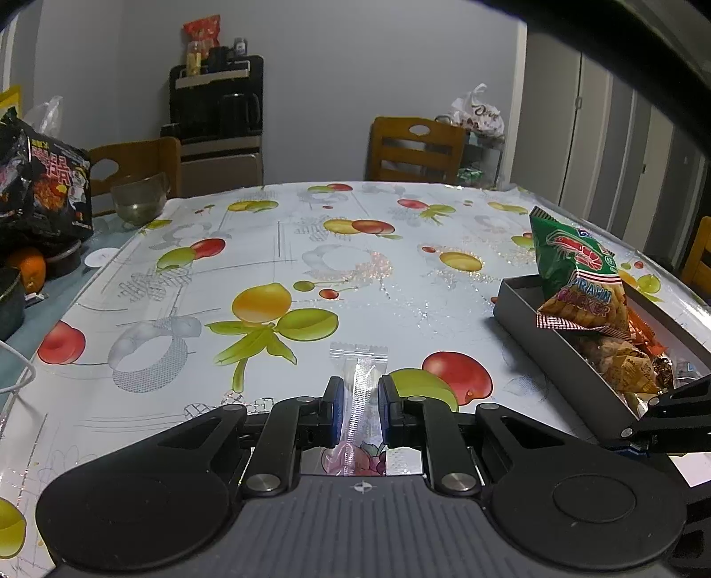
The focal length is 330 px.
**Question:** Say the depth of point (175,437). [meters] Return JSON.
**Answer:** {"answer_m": 0.074}

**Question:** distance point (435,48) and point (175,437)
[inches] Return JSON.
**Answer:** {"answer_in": 68.0}

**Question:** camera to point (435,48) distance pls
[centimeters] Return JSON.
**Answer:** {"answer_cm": 119.9}

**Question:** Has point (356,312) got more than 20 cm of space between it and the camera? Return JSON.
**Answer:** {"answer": true}

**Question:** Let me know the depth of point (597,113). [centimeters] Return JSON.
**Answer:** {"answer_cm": 161.8}

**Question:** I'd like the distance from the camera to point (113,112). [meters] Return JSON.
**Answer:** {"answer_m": 0.976}

